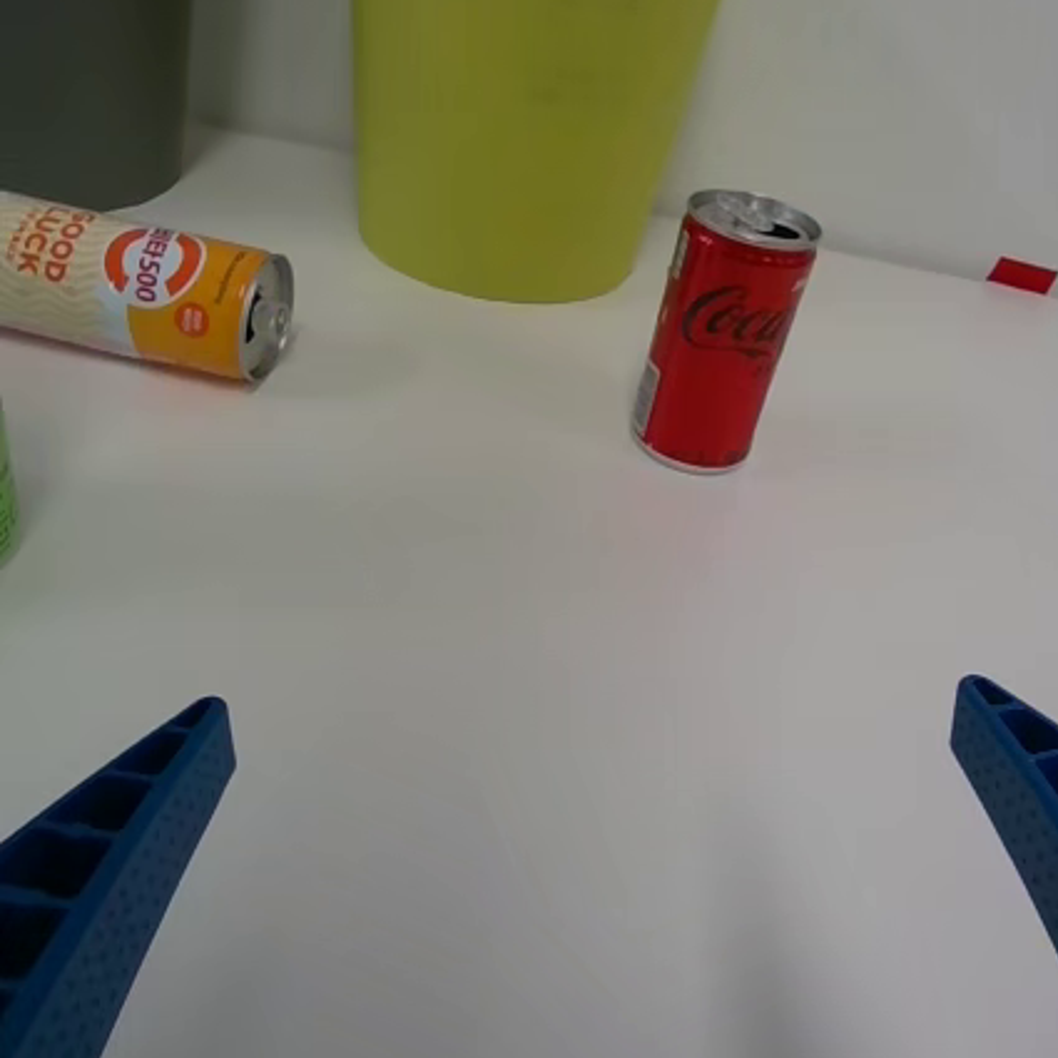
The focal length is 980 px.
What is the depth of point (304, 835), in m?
0.24
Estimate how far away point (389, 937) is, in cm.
22.2
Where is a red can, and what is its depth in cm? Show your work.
Location: (723, 332)
Edge pixels: (689, 470), (760, 195)
Apparent span = √((760 - 689)² + (470 - 195)²) = 284 px
Physical span ≈ 11.2 cm
Distance = focal length × physical span / apparent span = 980 × 11.2 / 284 = 38.6 cm
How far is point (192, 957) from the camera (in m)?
0.21
